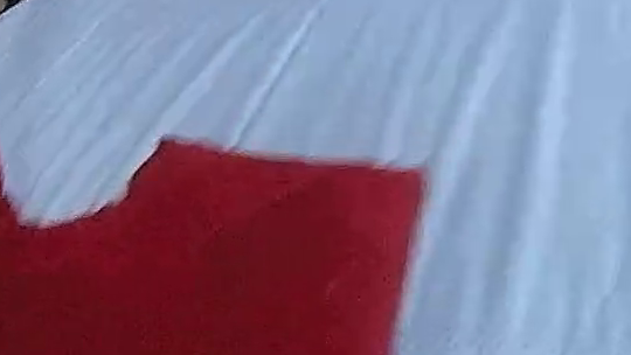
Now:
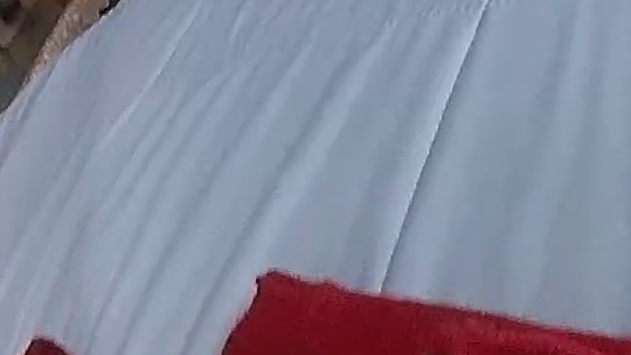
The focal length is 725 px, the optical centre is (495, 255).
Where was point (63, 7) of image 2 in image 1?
out of view
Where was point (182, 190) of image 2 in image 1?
[104, 106]
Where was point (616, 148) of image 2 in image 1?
[378, 86]
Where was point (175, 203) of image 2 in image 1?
[98, 114]
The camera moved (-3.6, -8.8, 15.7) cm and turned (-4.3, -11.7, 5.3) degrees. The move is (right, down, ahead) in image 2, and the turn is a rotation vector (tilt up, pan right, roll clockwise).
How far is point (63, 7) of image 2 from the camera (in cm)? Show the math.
Match in image 1: out of view, so can't triangulate
Depth ~ 178.2 cm
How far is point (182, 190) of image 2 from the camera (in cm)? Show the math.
Match in image 1: (104, 106)
Lens distortion: too large to triangulate
Depth ~ 33.4 cm
